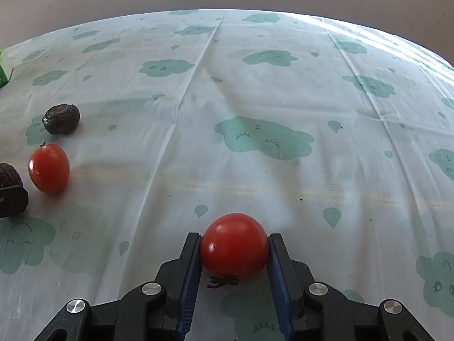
**I'd like to know the width of the red tomato at x=235, y=246. Use m.**
0.029 m

**For the log: distance between the red tomato at x=235, y=246 and the table at x=107, y=142, in m?**
0.137 m

**Depth reading at the table at x=107, y=142, in m?**
0.181 m

